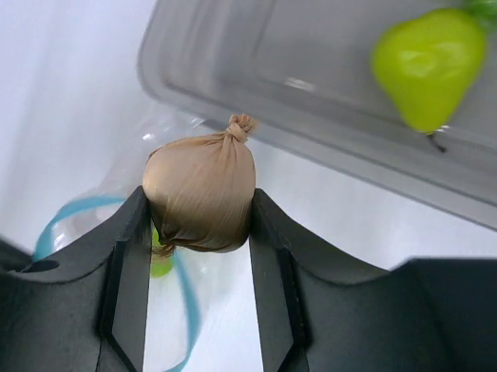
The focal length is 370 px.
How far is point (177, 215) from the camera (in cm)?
12.9
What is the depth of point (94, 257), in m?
0.080
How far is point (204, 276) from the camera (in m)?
0.379
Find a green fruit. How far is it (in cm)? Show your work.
Position in the image: (427, 59)
Edges: (406, 21), (461, 100)
Apparent span = sqrt((461 - 406)**2 + (100 - 21)**2) = 96 px
True span ~ 6.9 cm
Distance = focal length * true span / apparent span = 370 * 6.9 / 96 = 26.6 cm
